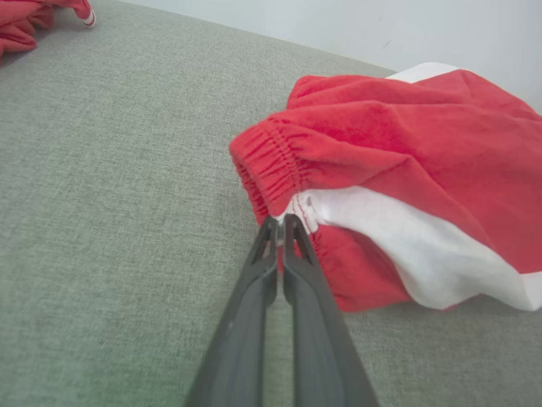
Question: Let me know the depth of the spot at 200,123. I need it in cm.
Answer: 18.5 cm.

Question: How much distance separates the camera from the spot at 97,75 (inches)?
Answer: 7.8 in.

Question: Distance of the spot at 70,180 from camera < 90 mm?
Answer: No.

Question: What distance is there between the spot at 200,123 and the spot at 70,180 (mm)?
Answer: 82 mm.

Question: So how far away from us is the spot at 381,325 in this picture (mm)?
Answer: 127 mm.

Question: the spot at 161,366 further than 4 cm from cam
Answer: Yes.

